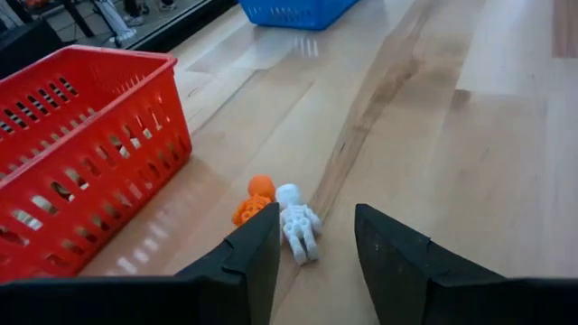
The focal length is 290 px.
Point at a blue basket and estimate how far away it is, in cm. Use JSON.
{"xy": [295, 13], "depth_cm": 25.9}
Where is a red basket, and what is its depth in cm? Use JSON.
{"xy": [95, 141], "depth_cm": 12.0}
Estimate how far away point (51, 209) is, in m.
0.118
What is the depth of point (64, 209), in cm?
11.9
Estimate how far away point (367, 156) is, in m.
0.149
